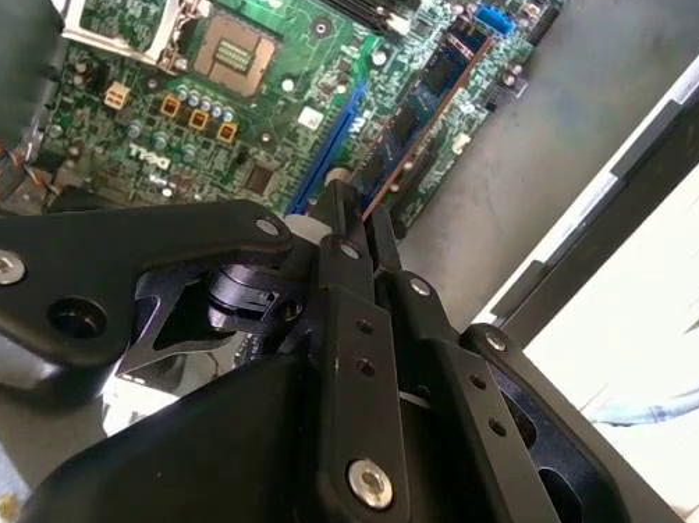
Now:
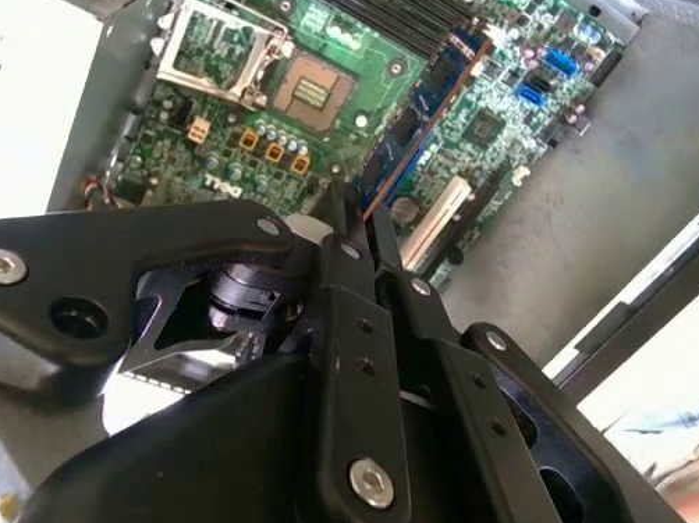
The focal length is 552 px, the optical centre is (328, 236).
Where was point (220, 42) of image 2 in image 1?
[133, 1]
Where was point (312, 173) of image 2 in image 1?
[241, 142]
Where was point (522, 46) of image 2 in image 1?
[452, 2]
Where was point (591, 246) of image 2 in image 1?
[521, 210]
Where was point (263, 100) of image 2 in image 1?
[184, 64]
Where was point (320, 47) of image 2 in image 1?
[239, 6]
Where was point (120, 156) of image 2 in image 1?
[40, 126]
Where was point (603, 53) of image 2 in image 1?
[539, 9]
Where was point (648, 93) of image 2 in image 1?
[581, 49]
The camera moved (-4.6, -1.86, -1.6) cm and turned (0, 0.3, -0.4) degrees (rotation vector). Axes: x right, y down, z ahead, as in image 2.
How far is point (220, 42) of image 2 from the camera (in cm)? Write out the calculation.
Match in image 1: (133, 1)
Lens distortion: small
With the camera's turn undone = (133, 1) rotated by (0, -0.3, 0.4) degrees = (131, -1)
Parallax in x = 131 - 220 = -89 px
Pixels from centre = 131 - 328 = -197 px
Depth = (focal length × move right - pixels from centre × move ahead) / parallax = (552 × (-4.6) - (-197) × (-1.6)) / (-89) = (-2539.2 - 315.2) / (-89) = -2854.4 / (-89) = 32.1 cm
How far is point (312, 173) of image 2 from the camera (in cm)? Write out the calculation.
Match in image 1: (241, 142)
Lens distortion: small
With the camera's turn undone = (241, 142) rotated by (0, -0.3, 0.4) degrees = (239, 141)
Parallax in x = 239 - 312 = -73 px
Pixels from centre = 239 - 328 = -89 px
Depth = (focal length × move right - pixels from centre × move ahead) / parallax = (552 × (-4.6) - (-89) × (-1.6)) / (-73) = (-2539.2 - 142.4) / (-73) = -2681.6 / (-73) = 36.7 cm
